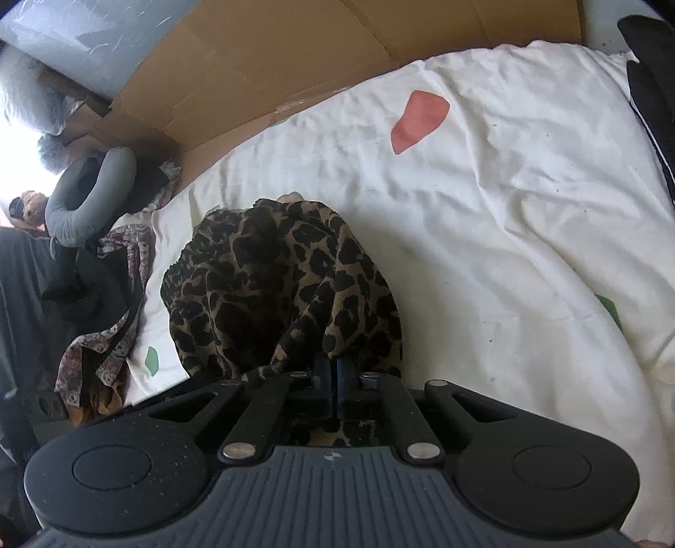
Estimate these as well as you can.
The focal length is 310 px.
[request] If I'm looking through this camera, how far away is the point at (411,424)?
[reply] Roughly 6.8 centimeters
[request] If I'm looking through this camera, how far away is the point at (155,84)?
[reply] Roughly 38.3 centimeters
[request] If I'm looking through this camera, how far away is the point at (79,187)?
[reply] Roughly 52.5 centimeters
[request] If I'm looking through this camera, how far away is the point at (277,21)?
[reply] Roughly 25.4 centimeters
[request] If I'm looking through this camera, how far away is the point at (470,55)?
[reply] Roughly 22.7 centimeters
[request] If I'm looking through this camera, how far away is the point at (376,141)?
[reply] Roughly 27.5 centimeters
